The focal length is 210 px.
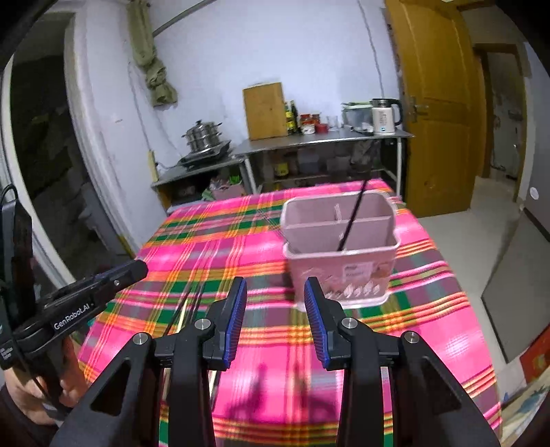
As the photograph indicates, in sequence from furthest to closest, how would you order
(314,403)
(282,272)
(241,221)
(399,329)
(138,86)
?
(138,86) > (241,221) > (282,272) > (399,329) > (314,403)

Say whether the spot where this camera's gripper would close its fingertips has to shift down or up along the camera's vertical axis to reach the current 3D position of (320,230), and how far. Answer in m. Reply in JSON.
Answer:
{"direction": "up", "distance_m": 0.037}

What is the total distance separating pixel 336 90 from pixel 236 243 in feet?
4.997

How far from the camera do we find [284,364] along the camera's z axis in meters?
0.240

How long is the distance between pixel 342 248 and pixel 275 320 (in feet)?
0.494

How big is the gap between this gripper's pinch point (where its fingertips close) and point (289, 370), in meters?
0.178

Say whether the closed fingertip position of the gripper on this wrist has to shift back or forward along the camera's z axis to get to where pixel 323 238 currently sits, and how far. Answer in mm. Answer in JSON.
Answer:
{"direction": "forward", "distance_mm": 156}

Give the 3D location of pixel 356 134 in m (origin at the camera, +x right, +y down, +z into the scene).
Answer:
(0.544, -0.640, 1.222)

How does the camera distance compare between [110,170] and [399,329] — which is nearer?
[399,329]

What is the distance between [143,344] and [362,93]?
185.4cm

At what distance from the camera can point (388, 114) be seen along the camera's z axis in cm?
100.6

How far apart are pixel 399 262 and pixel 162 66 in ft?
6.626

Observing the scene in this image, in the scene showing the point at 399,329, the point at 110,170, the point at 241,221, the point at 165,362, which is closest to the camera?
the point at 165,362

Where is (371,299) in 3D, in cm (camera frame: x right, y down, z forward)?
(14.6, 10.3, 28.4)

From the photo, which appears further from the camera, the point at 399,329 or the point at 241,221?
the point at 241,221

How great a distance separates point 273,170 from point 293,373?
5.062ft

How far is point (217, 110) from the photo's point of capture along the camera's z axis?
1.504 m

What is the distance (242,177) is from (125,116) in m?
0.996

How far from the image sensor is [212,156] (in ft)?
4.251

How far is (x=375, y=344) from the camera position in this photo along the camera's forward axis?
65mm

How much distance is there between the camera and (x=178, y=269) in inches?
17.85

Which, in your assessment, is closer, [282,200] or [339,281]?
[339,281]

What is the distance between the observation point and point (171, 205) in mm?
1566

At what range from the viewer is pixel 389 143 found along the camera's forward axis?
1.374m

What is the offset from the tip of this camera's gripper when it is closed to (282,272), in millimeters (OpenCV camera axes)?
(15, 40, 256)

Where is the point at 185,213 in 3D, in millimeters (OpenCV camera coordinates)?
(-318, -62, 713)

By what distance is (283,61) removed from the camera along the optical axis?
124.9 cm
